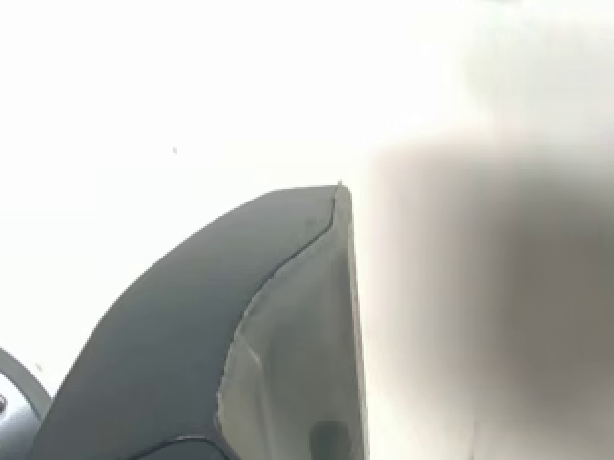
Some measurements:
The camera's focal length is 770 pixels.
Operator: Depth-wise, pixel [99, 405] or pixel [400, 215]: which comes first? Tell me briefly.
Robot: Going with pixel [99, 405].
Operator: What is the depth value of pixel [54, 136], in inches? Tell me briefly.
Robot: Around 11.3 inches.
Operator: Find the distance between pixel [559, 390] and the camera. Answer in inches. Tell me briefly.
Robot: Approximately 10.6 inches.
Operator: Determine whether pixel [345, 107] is positioned at a distance of less than 4 inches from the camera. (Y/N)
Robot: N.
